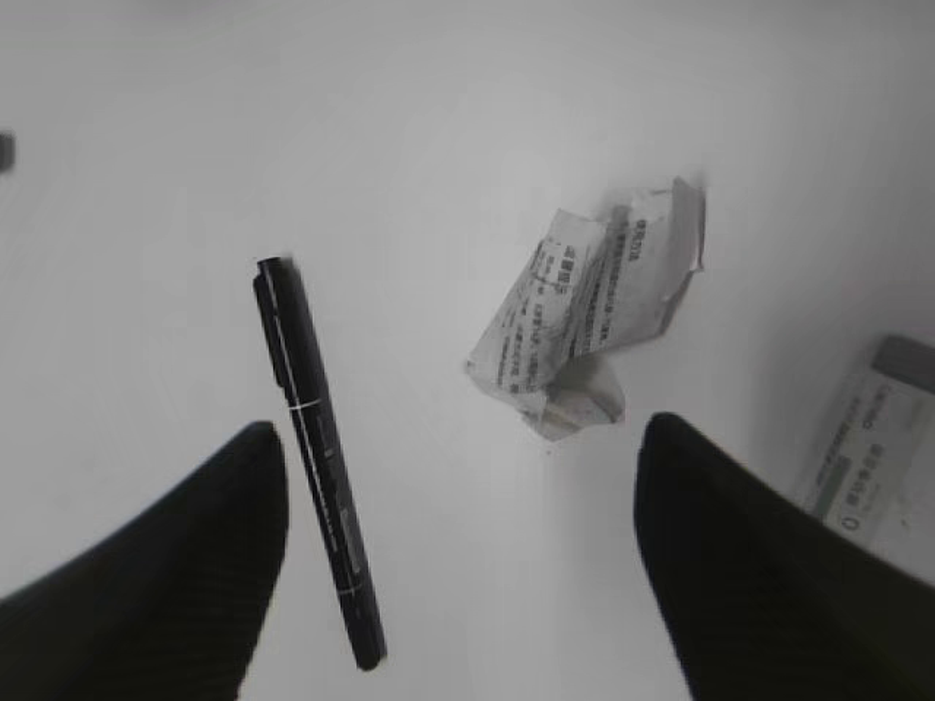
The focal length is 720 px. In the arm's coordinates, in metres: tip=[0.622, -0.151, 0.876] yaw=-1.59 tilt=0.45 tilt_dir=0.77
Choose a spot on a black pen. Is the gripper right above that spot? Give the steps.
Black pen: at (278, 285)
Where the gripper would land: (543, 392)
Offset right in the picture ≈ -0.090 m
Offset up in the picture ≈ 0.025 m
Picture right, in the arm's axes = (cos(yaw), sin(yaw)) = (cos(-1.59), sin(-1.59)) = (-0.019, -1.000)
Picture up, in the arm's axes = (-sin(yaw), cos(yaw)) = (1.000, -0.019)
Move = offset right * picture right + offset up * picture up = -0.090 * (-0.019, -1.000) + 0.025 * (1.000, -0.019) = (0.027, 0.090) m
New position = tip + move = (0.622, -0.151) + (0.027, 0.090) = (0.649, -0.061) m
Length of the move = sqrt(0.027^2 + 0.090^2) = 0.094 m
Lined up (within 0.02 m)? 0.094 >= 0.02, so no
